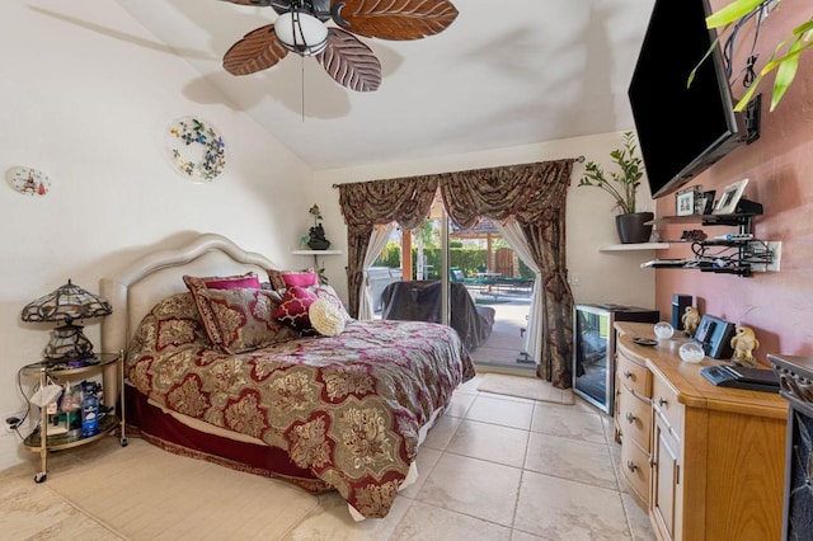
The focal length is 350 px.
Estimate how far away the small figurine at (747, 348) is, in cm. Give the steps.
Edge pixels: (745, 325), (745, 365)
Physical span ≈ 17.0 cm
Span in the image = 365 − 325 = 40 px
Distance from the camera = focal length × physical span / span in the image = 350 × 17.0 / 40 = 148.8 cm
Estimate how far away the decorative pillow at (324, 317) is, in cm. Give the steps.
Edge pixels: (325, 298), (325, 336)
Physical span ≈ 30.2 cm
Span in the image = 336 − 298 = 38 px
Distance from the camera = focal length × physical span / span in the image = 350 × 30.2 / 38 = 278.2 cm
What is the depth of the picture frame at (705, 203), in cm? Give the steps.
Edge pixels: (705, 190), (705, 214)
Physical span ≈ 11.6 cm
Span in the image = 214 − 190 = 24 px
Distance from the camera = focal length × physical span / span in the image = 350 × 11.6 / 24 = 169.2 cm
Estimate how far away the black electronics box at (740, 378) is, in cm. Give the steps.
Edge pixels: (700, 372), (779, 382)
Physical span ≈ 28.8 cm
Span in the image = √((779 − 700)² + (382 − 372)²) = 80 px
Distance from the camera = focal length × physical span / span in the image = 350 × 28.8 / 80 = 126.0 cm
